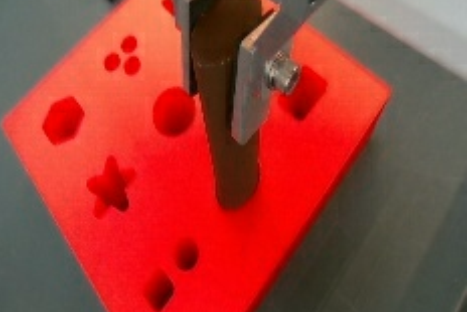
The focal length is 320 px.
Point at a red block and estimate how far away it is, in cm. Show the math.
Pixel: (129, 186)
Opposite edges: (40, 85), (290, 254)
Span in pixels = √((290 − 40)² + (254 − 85)²) = 302 px
True span ≈ 23.6 cm
Distance = focal length × true span / span in pixels = 320 × 23.6 / 302 = 25.0 cm
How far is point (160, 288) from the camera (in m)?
0.224
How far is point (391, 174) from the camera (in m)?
0.265
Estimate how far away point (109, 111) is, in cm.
26.0
